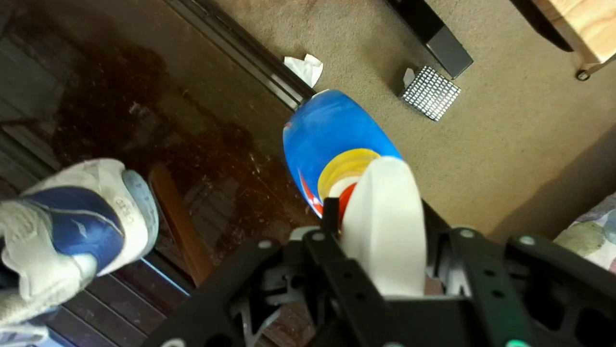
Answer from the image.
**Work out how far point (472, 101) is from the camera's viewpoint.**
~117.5 cm

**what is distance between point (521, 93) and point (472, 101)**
~15.7 cm

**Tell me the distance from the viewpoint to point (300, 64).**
~115.2 cm

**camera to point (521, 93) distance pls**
~115.7 cm

